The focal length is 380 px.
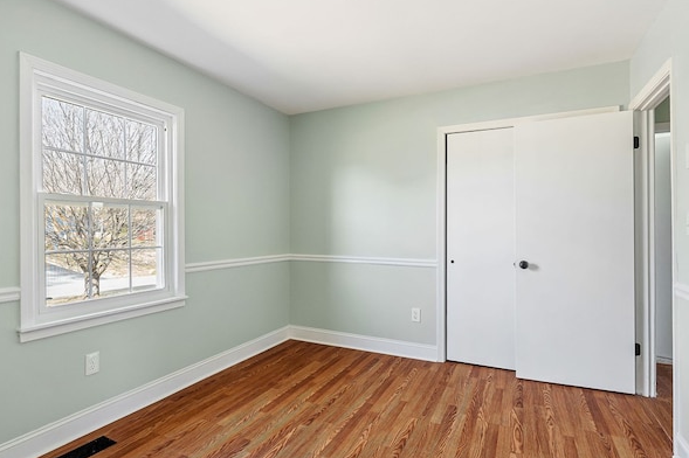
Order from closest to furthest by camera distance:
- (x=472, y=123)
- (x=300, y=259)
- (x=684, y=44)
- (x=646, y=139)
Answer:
(x=684, y=44), (x=646, y=139), (x=472, y=123), (x=300, y=259)

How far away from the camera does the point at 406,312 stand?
3.60 meters

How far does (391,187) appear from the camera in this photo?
3.67 meters

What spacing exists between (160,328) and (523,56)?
326cm

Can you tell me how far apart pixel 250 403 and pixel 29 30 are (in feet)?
8.30

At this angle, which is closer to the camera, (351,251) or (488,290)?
(488,290)

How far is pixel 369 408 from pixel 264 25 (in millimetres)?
2548

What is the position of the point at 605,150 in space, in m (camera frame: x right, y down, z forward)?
(1.89, -0.57, 2.81)

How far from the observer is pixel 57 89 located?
207 centimetres

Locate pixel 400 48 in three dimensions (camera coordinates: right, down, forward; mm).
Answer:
(388, -1255, 2650)

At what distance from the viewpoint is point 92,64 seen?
222 centimetres

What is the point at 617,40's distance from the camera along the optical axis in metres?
2.57

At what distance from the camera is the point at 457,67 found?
2.96 m

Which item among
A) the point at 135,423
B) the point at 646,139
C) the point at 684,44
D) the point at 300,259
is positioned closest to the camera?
the point at 684,44

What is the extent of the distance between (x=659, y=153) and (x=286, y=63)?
11.4ft

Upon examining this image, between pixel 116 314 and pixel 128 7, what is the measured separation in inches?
71.3

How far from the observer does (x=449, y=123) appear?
342 cm

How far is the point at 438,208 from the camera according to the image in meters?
3.44

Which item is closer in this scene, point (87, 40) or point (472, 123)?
point (87, 40)

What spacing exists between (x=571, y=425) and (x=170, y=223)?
2.96m

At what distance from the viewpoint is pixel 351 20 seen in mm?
2292

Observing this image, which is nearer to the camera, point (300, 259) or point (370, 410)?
point (370, 410)

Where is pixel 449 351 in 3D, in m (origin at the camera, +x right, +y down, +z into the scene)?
(0.94, 1.10, 3.42)
